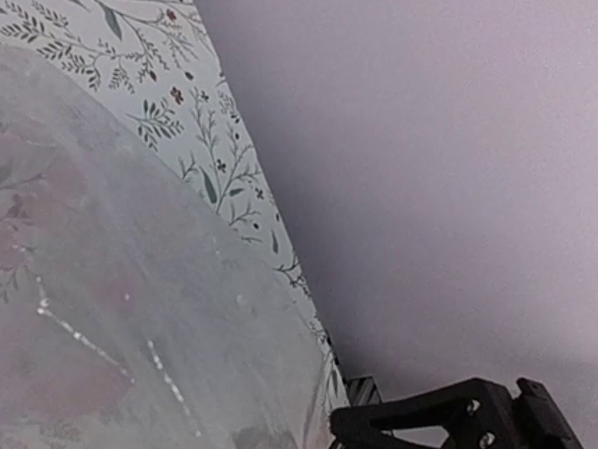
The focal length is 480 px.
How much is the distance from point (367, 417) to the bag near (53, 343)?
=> ~0.169 m
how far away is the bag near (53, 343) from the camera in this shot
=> ~0.228 m
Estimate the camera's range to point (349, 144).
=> ~0.542 m
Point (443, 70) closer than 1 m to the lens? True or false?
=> True
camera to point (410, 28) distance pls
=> ~0.482 m
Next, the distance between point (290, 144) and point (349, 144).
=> ~0.072 m
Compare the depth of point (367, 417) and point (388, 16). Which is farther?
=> Point (388, 16)
